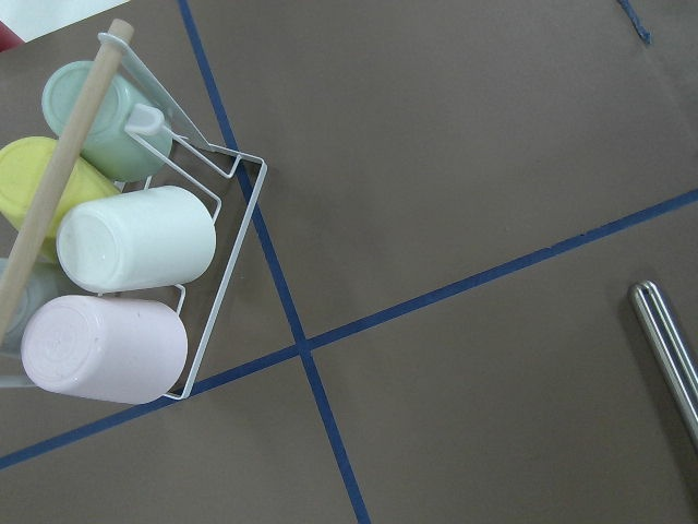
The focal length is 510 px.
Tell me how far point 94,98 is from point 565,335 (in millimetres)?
400

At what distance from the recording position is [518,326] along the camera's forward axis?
1.438 feet

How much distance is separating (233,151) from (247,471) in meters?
0.29

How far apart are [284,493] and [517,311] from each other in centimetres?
25.2

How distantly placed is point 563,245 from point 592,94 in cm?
14.8

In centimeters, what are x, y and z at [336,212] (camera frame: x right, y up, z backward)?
(-1.2, 4.9, -47.0)

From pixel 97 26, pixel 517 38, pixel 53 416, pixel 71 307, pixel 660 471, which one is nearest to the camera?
pixel 71 307

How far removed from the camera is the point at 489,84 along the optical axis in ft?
1.58

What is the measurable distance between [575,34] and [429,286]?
0.927 feet

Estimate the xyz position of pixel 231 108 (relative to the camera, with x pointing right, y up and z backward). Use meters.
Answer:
(-0.115, 0.153, -0.497)

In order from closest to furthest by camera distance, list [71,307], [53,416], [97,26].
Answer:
1. [71,307]
2. [53,416]
3. [97,26]

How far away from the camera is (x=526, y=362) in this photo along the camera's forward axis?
43.2cm

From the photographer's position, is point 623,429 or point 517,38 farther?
point 517,38

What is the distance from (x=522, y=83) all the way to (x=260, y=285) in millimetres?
311

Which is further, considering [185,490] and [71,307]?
[185,490]

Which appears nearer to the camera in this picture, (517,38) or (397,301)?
(397,301)

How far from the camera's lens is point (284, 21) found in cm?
51.1

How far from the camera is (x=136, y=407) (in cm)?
44.9

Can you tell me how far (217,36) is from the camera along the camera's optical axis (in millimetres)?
513

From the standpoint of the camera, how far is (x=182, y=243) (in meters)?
0.35

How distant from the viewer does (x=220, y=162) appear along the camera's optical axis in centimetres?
48.7

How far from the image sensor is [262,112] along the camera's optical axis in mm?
494

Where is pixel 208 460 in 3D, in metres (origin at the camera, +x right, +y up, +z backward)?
(-0.121, -0.168, -0.437)
